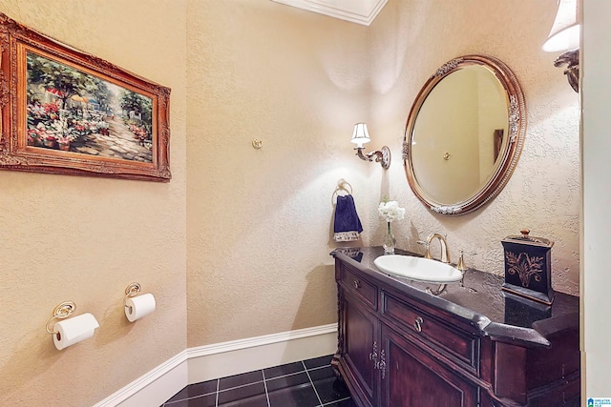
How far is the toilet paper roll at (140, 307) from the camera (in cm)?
133.1
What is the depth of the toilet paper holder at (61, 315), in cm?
112.2
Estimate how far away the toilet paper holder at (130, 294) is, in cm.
137.6
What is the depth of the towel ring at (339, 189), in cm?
207.6
